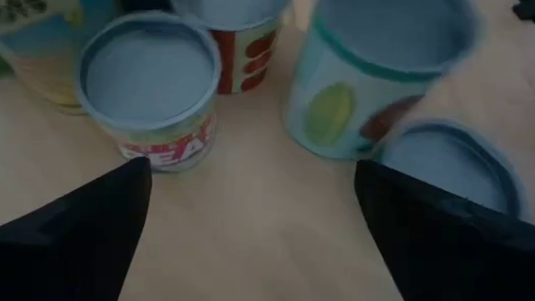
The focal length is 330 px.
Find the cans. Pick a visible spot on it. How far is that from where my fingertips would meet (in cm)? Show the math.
Where the fingertips would meet: pixel (261, 177), depth ≈ 11.0 cm
Cans: pixel (146, 85), depth ≈ 13.7 cm
Forward = object depth − fingertip depth = 13.7 − 11.0 = 2.7 cm
Right of the fingertips ≈ -4.5 cm
Down from the fingertips ≈ -3.3 cm
Total distance = √(forward² + right² + down²) = √(2.7² + (-4.5)² + (-3.3)²) = 6.2 cm
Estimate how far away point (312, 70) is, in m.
0.142
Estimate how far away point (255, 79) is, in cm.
19.2
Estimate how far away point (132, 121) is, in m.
0.128
